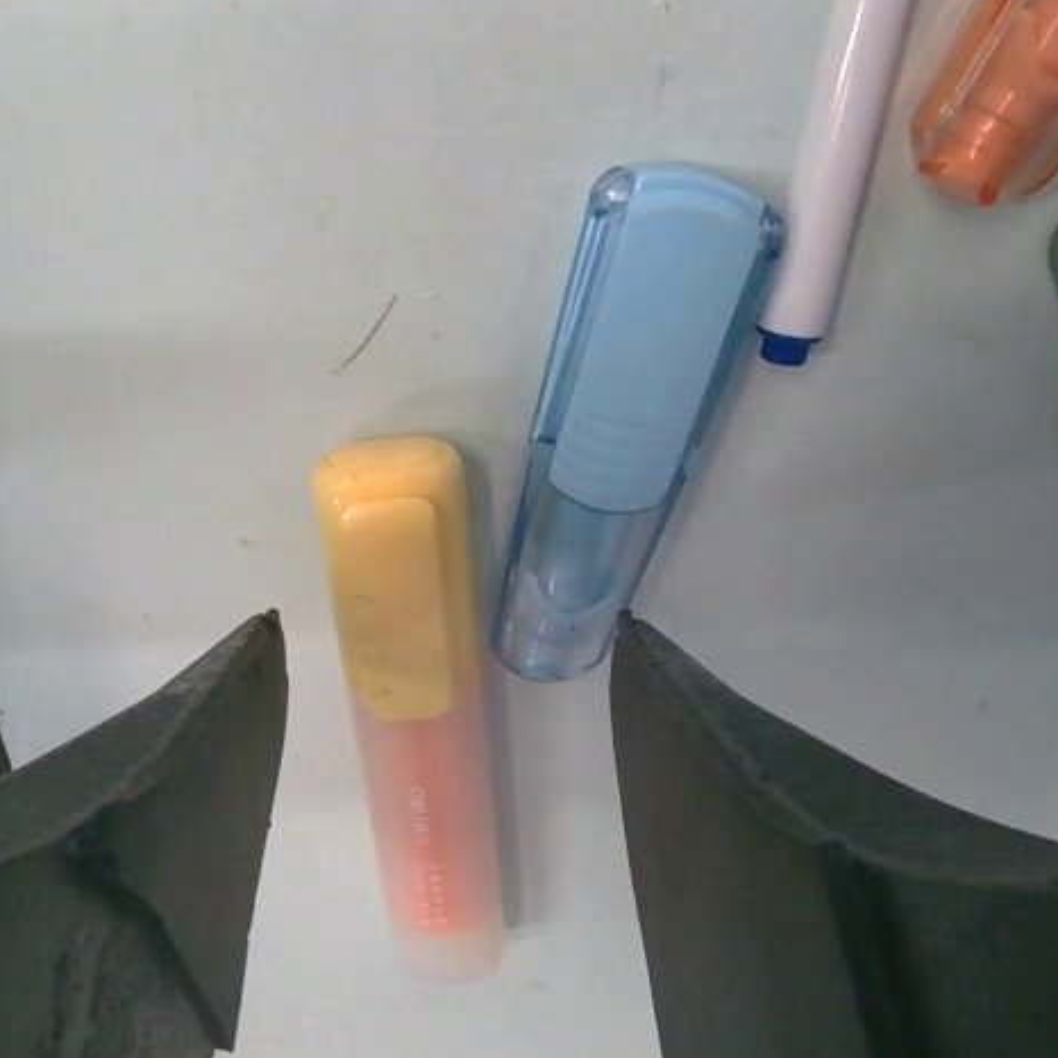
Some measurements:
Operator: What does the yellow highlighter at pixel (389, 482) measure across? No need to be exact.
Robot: That'd be about 0.02 meters.
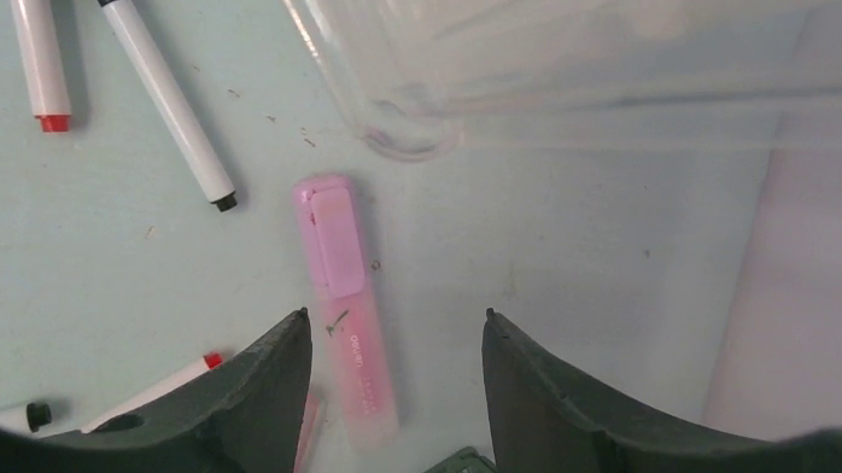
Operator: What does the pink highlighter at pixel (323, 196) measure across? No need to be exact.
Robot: That'd be about 0.02 meters.
